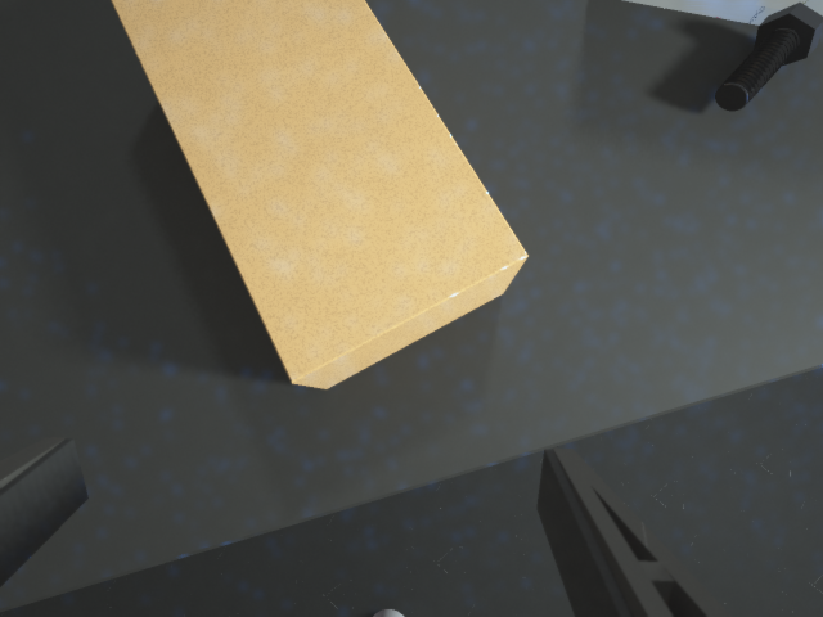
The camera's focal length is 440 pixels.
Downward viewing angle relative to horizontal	77 deg
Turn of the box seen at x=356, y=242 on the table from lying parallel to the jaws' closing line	60 deg
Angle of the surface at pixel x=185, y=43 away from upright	90 deg
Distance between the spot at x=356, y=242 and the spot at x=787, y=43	299 mm
